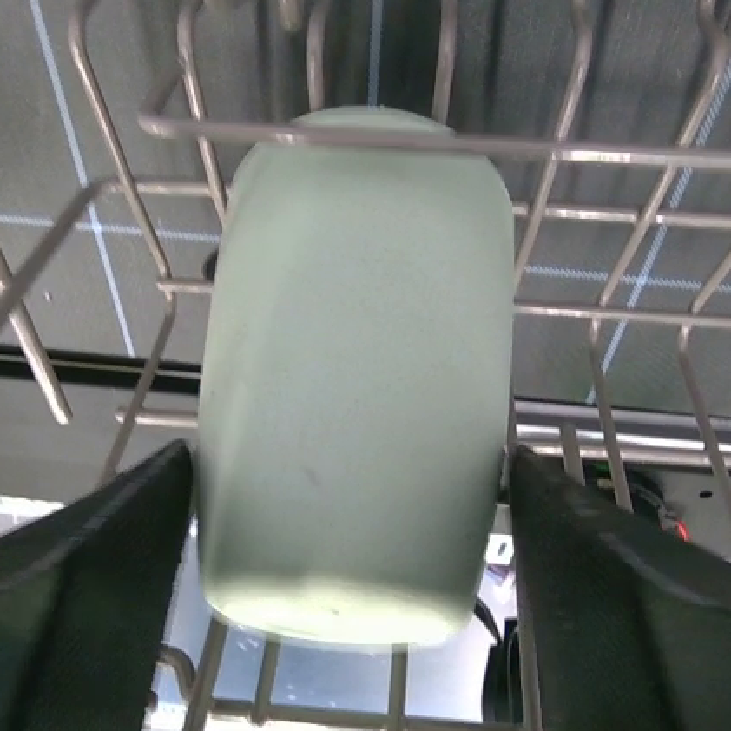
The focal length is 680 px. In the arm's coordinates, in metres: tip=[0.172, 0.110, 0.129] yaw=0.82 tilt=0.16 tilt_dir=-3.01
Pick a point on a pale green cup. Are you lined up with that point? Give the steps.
Pale green cup: at (351, 375)
Where the gripper would land: (349, 456)
Offset right in the picture ≈ 0.002 m
Offset up in the picture ≈ 0.029 m
Picture right, in the arm's axes = (cos(yaw), sin(yaw)) = (cos(0.82), sin(0.82)) = (0.682, 0.731)
Picture up, in the arm's axes = (-sin(yaw), cos(yaw)) = (-0.731, 0.682)
Move = offset right × picture right + offset up × picture up = 0.002 × (0.682, 0.731) + 0.029 × (-0.731, 0.682) = (-0.020, 0.021) m
New position = tip + move = (0.172, 0.110) + (-0.020, 0.021) = (0.152, 0.131) m
Distance to move = √((-0.020)² + 0.021²) = 0.029 m
Lined up (within 0.02 m)? 0.029 ≥ 0.02, so no
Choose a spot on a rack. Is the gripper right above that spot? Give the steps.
Rack: at (323, 127)
Where the gripper would land: (349, 456)
Offset right in the picture ≈ -0.011 m
Offset up in the picture ≈ 0.056 m
Picture right, in the arm's axes = (cos(yaw), sin(yaw)) = (cos(0.82), sin(0.82)) = (0.682, 0.731)
Picture up, in the arm's axes = (-sin(yaw), cos(yaw)) = (-0.731, 0.682)
Move = offset right × picture right + offset up × picture up = -0.011 × (0.682, 0.731) + 0.056 × (-0.731, 0.682) = (-0.048, 0.030) m
New position = tip + move = (0.172, 0.110) + (-0.048, 0.030) = (0.124, 0.140) m
Distance to move = √((-0.048)² + 0.030²) = 0.057 m
Lined up (within 0.02 m)? 0.057 ≥ 0.02, so no
